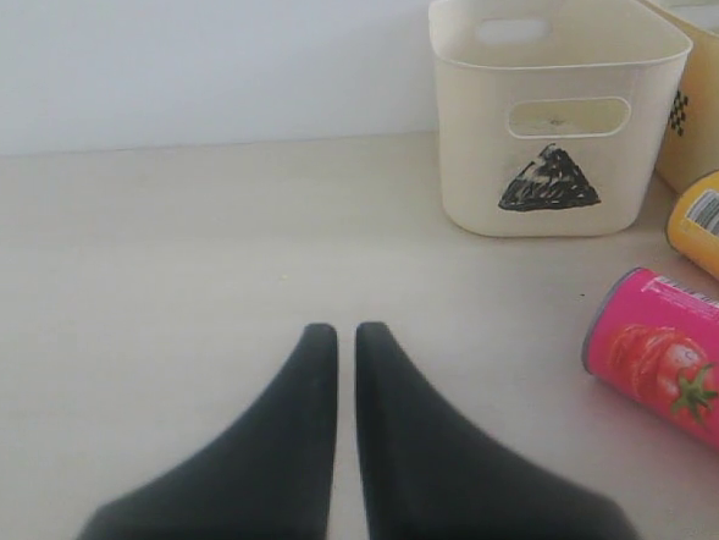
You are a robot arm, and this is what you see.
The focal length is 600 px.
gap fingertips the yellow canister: 33.7 cm
